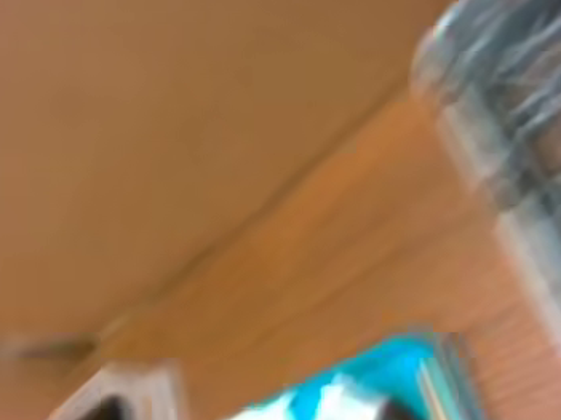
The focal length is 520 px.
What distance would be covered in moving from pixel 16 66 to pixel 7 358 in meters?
0.865

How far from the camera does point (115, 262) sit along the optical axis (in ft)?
2.505

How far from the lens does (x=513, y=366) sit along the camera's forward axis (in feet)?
1.388

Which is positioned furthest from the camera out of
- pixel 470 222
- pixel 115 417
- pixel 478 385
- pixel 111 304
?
pixel 111 304

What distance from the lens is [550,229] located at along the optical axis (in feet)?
1.186

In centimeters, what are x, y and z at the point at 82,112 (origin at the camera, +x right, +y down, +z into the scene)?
(-18.6, -9.1, 48.0)

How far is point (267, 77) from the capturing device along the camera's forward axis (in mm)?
501

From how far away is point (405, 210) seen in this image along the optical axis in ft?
1.744

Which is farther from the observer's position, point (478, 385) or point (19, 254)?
point (19, 254)

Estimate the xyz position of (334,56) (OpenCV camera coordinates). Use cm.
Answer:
(5.0, -14.4, 49.7)

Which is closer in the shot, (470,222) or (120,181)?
(470,222)

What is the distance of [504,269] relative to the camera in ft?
1.460

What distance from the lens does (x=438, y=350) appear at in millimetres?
474

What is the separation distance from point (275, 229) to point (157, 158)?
188 mm

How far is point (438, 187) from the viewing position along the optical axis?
19.90 inches

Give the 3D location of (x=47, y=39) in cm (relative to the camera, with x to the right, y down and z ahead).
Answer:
(-18.4, -13.5, 40.3)

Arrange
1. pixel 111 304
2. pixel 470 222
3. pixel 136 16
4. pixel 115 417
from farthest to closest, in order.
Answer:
pixel 111 304 > pixel 470 222 > pixel 136 16 > pixel 115 417

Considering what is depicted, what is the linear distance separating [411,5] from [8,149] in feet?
1.310

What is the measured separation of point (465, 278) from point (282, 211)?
27.0 centimetres

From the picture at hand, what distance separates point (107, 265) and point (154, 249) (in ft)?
0.255

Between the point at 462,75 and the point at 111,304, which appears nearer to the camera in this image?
the point at 462,75

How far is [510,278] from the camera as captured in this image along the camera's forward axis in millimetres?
439

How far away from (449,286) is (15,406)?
95.2 centimetres
